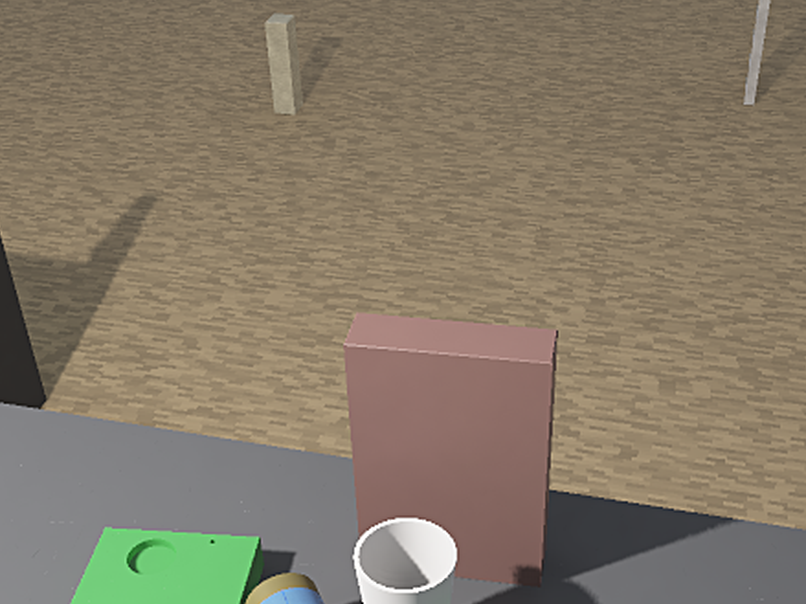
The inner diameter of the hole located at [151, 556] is 36 mm.
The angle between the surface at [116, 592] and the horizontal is 0°.
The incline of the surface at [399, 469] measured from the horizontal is 90°.
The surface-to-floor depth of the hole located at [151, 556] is 8 mm.
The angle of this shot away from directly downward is 56°.
